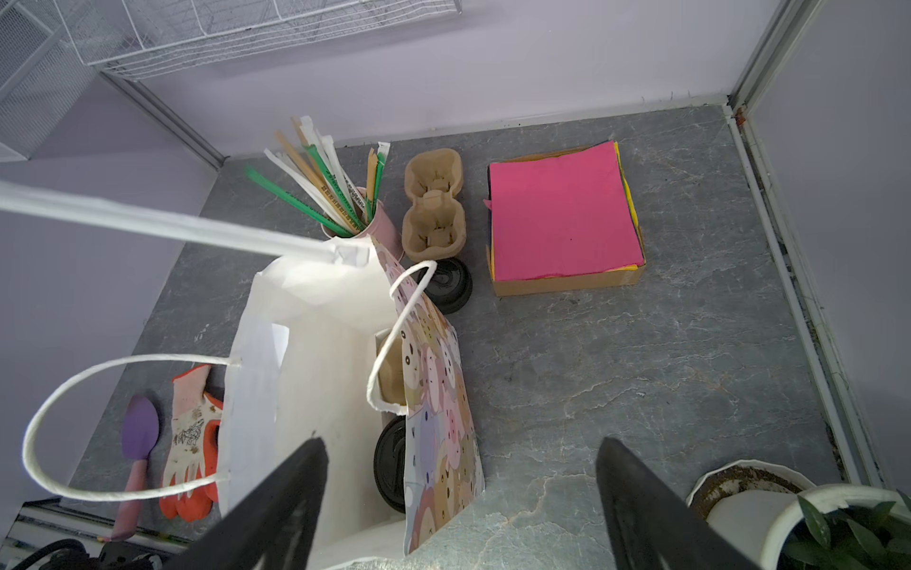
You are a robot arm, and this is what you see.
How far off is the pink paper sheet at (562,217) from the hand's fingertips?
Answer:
The gap is 443 millimeters.
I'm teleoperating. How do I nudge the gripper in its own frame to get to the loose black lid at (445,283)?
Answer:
The fingertips will meet the loose black lid at (445,283) after a gripper-frame move of 24 millimeters to the left, 144 millimeters down and 383 millimeters forward.
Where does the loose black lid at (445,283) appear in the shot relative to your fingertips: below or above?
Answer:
The loose black lid at (445,283) appears above the fingertips in the shot.
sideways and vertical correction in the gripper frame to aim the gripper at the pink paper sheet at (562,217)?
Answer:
It's 155 millimeters to the right and 53 millimeters down in the gripper's frame.
